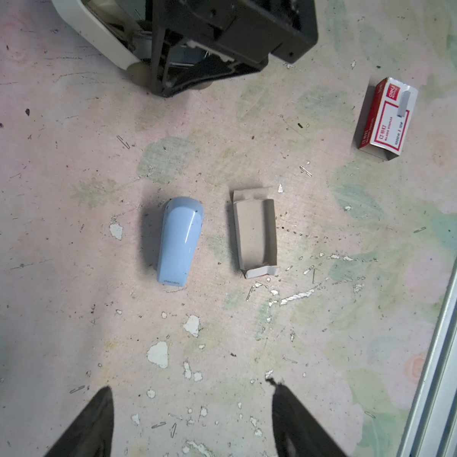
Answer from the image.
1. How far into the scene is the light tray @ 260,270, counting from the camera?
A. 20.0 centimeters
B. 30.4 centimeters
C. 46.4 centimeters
A. 20.0 centimeters
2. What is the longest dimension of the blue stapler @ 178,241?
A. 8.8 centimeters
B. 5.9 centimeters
B. 5.9 centimeters
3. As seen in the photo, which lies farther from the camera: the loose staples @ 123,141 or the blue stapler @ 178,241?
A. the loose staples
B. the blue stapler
A. the loose staples
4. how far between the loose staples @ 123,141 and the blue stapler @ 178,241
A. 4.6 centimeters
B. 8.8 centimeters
B. 8.8 centimeters
